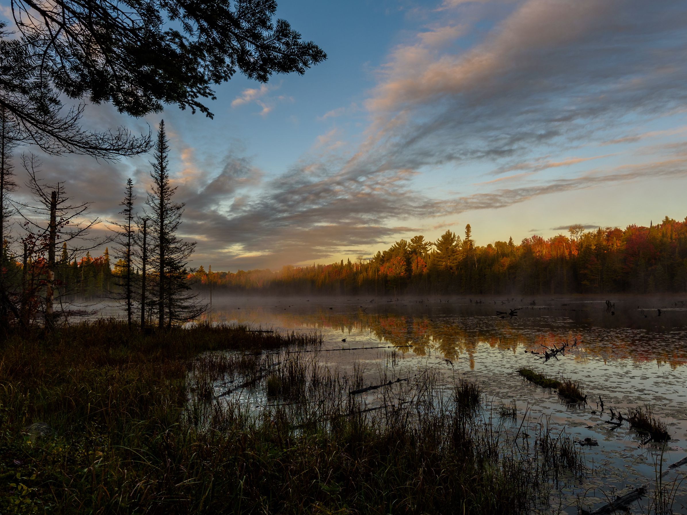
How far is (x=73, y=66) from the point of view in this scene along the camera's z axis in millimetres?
5560

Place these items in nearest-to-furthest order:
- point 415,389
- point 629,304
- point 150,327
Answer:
1. point 415,389
2. point 150,327
3. point 629,304

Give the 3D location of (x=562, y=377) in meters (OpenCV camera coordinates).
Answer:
(6.99, 3.77, 12.03)

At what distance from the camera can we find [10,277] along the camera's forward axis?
2424cm

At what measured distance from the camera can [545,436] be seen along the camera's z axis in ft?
22.6

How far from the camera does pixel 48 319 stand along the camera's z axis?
1756 centimetres

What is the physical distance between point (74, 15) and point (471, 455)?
774 centimetres

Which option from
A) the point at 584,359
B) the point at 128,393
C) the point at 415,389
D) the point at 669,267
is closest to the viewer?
the point at 128,393

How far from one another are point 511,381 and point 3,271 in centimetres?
2010

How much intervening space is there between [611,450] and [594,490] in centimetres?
177

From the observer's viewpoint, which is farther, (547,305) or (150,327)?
(547,305)

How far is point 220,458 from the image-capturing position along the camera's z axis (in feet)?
16.8

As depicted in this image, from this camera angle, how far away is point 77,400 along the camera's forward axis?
27.3ft

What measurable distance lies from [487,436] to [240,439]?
421 centimetres

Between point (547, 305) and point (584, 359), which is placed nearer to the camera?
point (584, 359)

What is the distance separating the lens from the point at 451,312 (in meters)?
47.6

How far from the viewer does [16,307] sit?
17.7 m

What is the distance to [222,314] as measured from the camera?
5552cm

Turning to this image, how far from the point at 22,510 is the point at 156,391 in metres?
5.85

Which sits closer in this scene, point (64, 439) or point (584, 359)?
point (64, 439)

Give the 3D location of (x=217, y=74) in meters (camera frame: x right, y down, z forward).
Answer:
(-1.58, -2.38, 5.35)

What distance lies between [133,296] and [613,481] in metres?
29.1

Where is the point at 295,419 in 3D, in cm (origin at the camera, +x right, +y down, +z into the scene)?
(-81, 306, 787)
